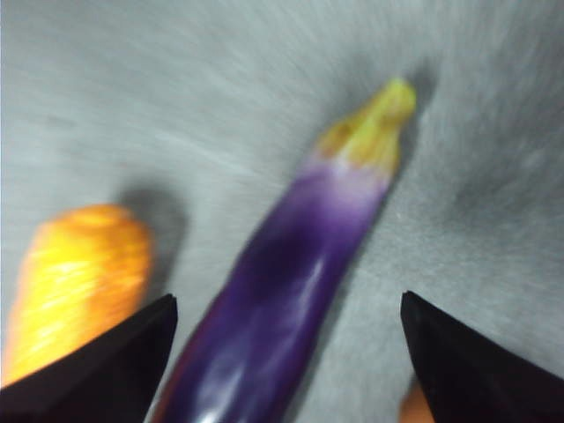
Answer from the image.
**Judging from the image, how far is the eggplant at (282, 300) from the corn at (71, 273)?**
About 8.7 centimetres

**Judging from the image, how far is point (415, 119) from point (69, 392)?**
About 14.9 centimetres

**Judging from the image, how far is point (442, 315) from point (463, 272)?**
About 6.9 centimetres

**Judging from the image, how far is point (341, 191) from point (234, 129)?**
About 6.9 centimetres

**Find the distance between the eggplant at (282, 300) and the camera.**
About 13.2 centimetres

